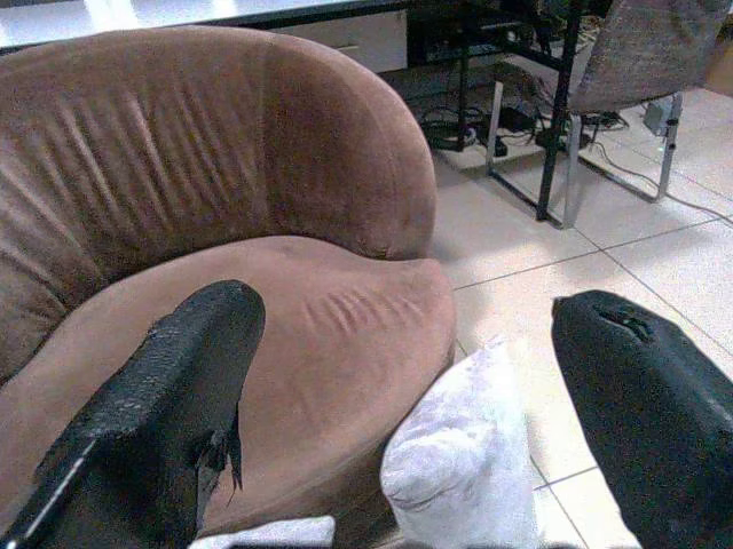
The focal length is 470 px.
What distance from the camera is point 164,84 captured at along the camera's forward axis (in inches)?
29.71

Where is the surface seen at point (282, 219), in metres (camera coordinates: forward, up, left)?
(0.852, 0.102, 0.159)

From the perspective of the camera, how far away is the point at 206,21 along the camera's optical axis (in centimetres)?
84.5

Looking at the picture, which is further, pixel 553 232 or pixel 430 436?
pixel 553 232

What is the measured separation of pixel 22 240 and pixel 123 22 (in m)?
0.493

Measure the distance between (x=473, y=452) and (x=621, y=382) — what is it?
1.599 ft

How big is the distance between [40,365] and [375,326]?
0.470 metres

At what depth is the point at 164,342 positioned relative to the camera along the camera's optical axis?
0.232 ft

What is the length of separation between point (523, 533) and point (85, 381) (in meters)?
0.603

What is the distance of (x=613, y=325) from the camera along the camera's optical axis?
0.080 meters

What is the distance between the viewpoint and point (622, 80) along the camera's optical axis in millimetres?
1124

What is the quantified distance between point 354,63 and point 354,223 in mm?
260

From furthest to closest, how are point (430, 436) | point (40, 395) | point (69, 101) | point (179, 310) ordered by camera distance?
point (69, 101) → point (40, 395) → point (430, 436) → point (179, 310)

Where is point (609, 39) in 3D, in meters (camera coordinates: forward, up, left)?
(1.040, 0.530, -0.541)

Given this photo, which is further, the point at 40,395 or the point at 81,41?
the point at 81,41

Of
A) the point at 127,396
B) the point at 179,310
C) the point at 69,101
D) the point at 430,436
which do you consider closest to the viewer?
the point at 127,396

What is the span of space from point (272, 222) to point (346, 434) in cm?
45.3

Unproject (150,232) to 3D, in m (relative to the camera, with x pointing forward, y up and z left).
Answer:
(0.793, 0.072, 0.373)

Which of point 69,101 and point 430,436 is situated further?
point 69,101

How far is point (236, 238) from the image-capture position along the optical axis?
33.87 inches

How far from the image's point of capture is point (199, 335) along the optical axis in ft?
0.238

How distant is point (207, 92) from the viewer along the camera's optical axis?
76.6 cm

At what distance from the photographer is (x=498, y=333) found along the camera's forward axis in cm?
110.9
